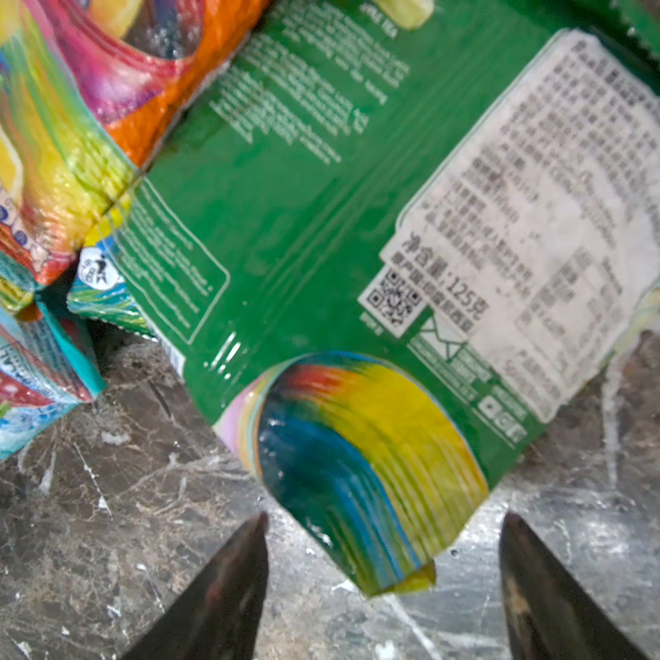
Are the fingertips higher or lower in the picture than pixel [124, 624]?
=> higher
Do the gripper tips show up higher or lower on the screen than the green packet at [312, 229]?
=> lower
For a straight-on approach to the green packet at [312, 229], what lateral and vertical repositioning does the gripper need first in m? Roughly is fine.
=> left: 0.01 m, then up: 0.07 m
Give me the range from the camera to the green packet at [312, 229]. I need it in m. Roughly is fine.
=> 0.08 m
